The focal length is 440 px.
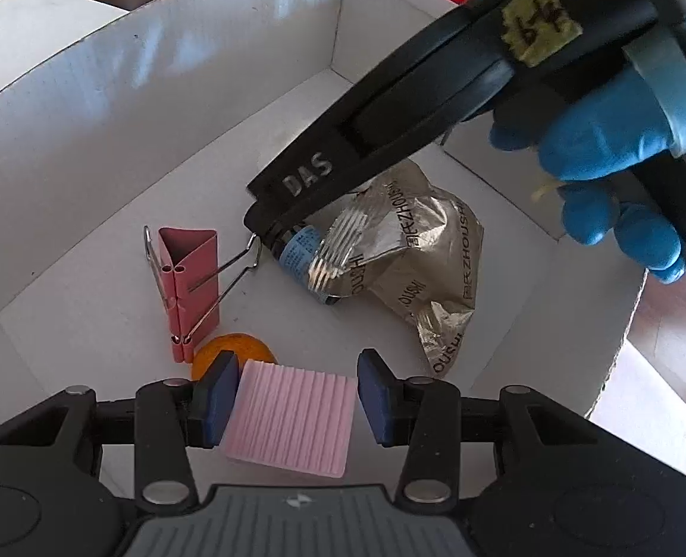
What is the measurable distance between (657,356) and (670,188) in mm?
1468

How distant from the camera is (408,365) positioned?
0.226m

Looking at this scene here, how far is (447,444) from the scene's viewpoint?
78 millimetres

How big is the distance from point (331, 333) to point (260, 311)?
0.038m

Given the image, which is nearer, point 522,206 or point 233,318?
point 233,318

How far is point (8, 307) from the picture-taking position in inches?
7.63

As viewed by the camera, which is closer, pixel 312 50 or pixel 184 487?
pixel 184 487

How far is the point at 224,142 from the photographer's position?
264mm

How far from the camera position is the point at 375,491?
2.48 inches

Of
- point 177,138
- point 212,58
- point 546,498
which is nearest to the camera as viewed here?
point 546,498

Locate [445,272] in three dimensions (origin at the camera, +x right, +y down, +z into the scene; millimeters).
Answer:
(47, -2, 201)

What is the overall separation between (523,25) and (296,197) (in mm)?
75

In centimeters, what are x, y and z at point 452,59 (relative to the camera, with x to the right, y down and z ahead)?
(2.3, -4.4, 8.2)

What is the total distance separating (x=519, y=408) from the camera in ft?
0.295

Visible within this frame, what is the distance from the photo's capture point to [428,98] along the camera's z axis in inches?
3.48

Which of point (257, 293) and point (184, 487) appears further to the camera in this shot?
point (257, 293)

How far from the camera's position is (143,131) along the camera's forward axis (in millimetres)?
205

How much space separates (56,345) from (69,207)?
0.237ft

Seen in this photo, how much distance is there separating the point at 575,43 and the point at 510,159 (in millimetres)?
193

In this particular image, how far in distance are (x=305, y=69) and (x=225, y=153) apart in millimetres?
84

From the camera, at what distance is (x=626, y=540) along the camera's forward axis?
0.045m

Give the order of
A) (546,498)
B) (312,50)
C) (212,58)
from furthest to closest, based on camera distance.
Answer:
(312,50)
(212,58)
(546,498)

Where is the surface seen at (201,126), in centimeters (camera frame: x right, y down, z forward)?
(-8.2, -8.9, 24.3)
